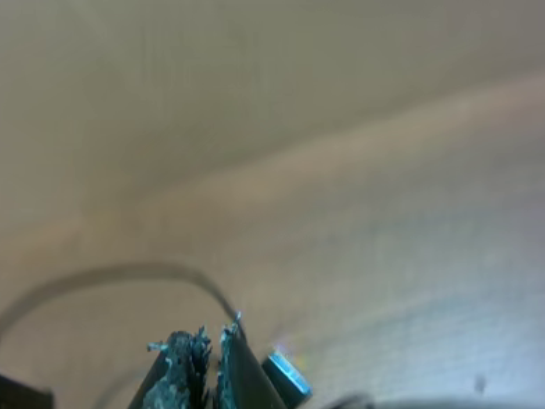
> What's the range from the camera to the spot at pixel (61, 221)?
Approximately 73.7 centimetres.
> How far away does the spot at pixel (452, 285) sit from the point where this was shot?
Approximately 46.0 centimetres.
> Say which is more distant from the camera: the spot at pixel (299, 131) or the spot at pixel (212, 52).
The spot at pixel (299, 131).
> Let me know the depth of the spot at pixel (237, 155).
Approximately 65.1 centimetres.
> i need the depth for the spot at pixel (17, 143)
Approximately 60.1 centimetres.
> Please tell me the depth of the spot at pixel (524, 356) as seen from the camera.
Approximately 40.9 centimetres.
> need distance the spot at pixel (237, 155) to the spot at pixel (61, 221)
Approximately 33.5 centimetres.
